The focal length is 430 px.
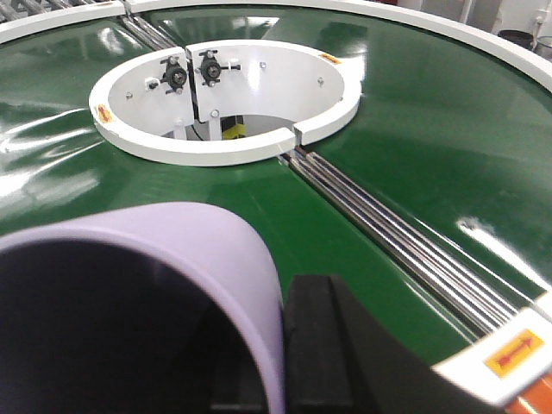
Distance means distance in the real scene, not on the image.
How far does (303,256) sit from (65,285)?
520 mm

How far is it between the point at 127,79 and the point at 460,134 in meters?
0.808

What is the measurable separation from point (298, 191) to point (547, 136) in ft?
1.909

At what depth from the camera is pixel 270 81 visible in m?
1.295

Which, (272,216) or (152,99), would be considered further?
(152,99)

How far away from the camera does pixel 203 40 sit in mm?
1395

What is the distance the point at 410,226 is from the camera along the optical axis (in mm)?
697

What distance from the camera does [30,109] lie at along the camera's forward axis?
1.005m

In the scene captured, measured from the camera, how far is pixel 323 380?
75 mm

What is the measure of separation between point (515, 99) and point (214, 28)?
0.970 meters

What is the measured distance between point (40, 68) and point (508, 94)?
1.251 meters

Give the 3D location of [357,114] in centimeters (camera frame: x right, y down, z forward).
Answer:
(19.5, -18.3, 100.5)

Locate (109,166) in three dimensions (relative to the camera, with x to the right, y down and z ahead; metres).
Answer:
(-0.315, -0.048, 0.822)

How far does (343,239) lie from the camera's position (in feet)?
2.204

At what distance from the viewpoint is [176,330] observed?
168 millimetres

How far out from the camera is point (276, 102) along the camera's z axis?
1.317 meters

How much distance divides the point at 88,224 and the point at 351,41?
1.432m

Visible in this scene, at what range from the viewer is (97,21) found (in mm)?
1526

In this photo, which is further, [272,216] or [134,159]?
[134,159]

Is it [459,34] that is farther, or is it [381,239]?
[459,34]

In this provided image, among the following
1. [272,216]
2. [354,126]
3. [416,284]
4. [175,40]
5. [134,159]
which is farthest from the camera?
[175,40]

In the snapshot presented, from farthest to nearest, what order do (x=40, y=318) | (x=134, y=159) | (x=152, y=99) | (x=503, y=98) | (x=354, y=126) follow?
(x=152, y=99), (x=503, y=98), (x=354, y=126), (x=134, y=159), (x=40, y=318)

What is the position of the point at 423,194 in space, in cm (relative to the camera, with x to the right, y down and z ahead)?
(26.6, 0.4, 76.5)
